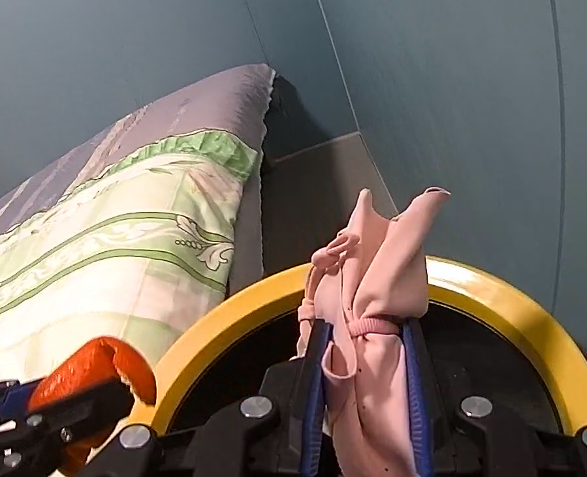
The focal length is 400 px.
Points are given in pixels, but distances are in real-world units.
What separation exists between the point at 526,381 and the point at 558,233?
99mm

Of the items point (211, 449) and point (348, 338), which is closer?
point (211, 449)

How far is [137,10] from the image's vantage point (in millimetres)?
1359

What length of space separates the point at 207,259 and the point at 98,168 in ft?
2.437

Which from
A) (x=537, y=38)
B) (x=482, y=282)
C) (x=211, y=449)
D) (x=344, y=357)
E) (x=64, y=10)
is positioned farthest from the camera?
(x=64, y=10)

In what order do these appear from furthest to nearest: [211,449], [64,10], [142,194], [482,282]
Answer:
1. [64,10]
2. [142,194]
3. [482,282]
4. [211,449]

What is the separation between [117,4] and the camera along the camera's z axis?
1.339 meters

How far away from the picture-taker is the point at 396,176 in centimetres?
96.1

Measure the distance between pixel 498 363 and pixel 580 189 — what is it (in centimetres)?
11.0

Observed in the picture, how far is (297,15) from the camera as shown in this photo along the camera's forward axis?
1409mm

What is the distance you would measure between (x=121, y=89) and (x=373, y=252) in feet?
5.754

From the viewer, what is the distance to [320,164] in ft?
5.282

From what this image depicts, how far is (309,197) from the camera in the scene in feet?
4.794

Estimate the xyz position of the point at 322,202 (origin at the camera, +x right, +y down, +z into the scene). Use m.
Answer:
(0.101, -0.125, 1.393)

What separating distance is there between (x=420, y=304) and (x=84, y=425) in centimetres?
13.4

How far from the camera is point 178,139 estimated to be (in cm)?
83.4

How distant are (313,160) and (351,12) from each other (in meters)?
0.911

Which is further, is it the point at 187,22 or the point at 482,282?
the point at 187,22

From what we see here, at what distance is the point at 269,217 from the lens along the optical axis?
1.463 m

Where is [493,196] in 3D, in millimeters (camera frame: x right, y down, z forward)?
(175, -37, 321)

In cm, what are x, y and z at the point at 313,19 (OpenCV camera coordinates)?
(4.8, -85.9, 141.9)

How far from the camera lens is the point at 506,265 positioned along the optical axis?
34.6 cm
